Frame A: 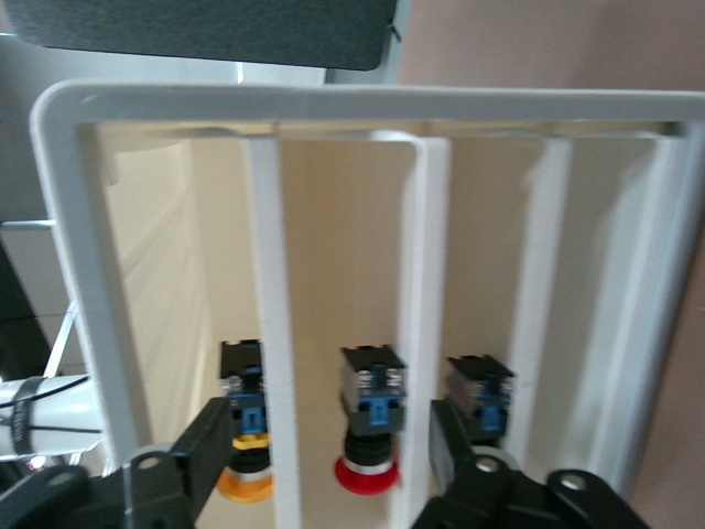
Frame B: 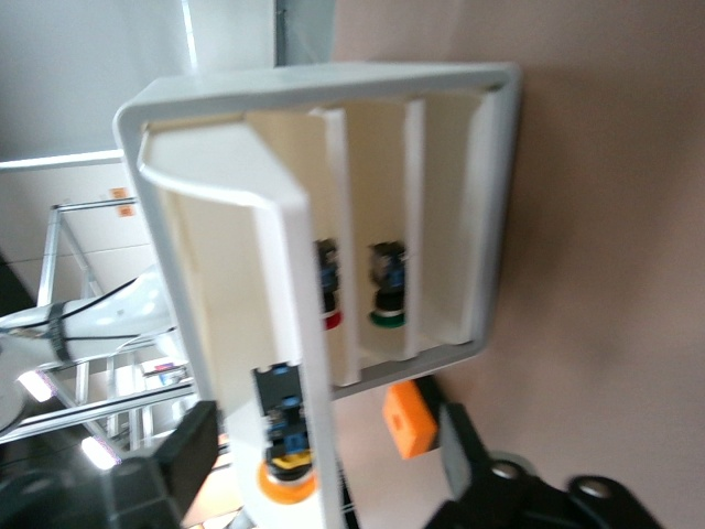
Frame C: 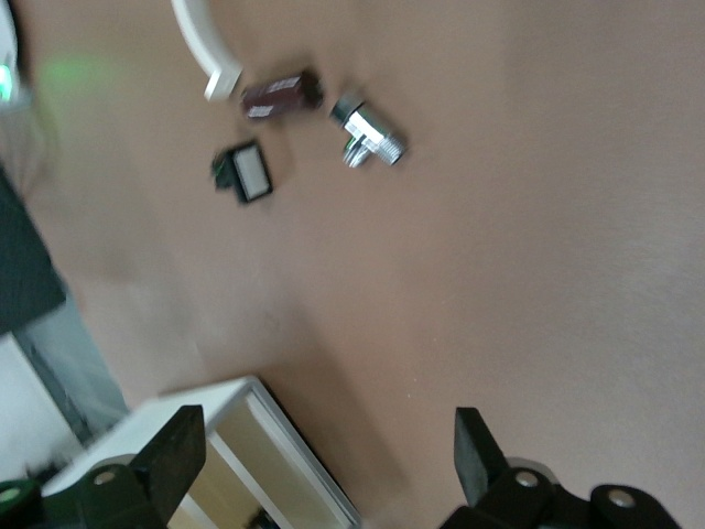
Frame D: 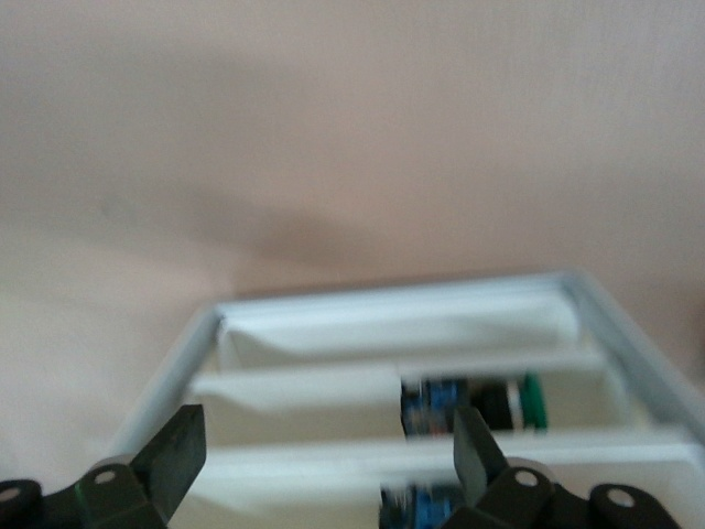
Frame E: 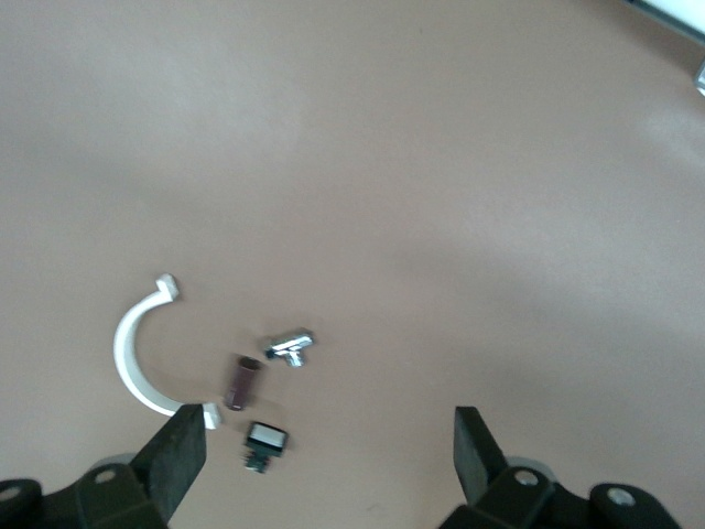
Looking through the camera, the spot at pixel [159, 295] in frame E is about 505 mm away.
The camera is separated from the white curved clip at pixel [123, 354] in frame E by 519 mm.
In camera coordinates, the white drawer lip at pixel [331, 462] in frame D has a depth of 191 mm.
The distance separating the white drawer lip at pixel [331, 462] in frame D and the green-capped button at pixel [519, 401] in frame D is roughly 105 mm.
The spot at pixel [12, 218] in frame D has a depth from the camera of 329 mm.
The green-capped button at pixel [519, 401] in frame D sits 225 mm from the camera.
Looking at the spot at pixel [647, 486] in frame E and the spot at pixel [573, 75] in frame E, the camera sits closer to the spot at pixel [573, 75] in frame E.
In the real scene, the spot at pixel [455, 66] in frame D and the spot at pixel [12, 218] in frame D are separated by 345 mm, point to point.
